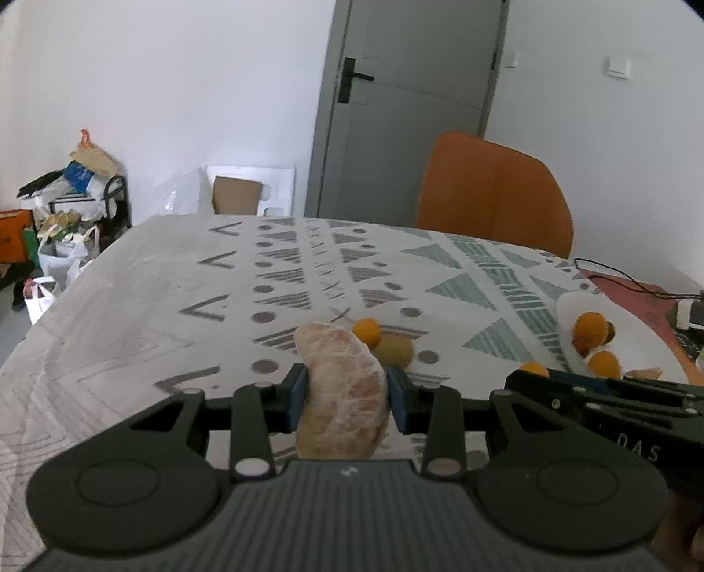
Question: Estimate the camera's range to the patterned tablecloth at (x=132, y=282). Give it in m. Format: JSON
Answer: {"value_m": 0.27}

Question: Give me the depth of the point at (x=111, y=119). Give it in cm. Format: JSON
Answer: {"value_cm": 118}

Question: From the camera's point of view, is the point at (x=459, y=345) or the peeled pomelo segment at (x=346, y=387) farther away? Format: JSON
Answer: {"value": "point at (x=459, y=345)"}

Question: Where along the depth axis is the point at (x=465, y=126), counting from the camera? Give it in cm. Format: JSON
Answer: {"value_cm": 149}

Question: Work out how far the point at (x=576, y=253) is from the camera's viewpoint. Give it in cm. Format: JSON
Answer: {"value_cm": 97}

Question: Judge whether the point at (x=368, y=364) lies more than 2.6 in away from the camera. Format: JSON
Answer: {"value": true}

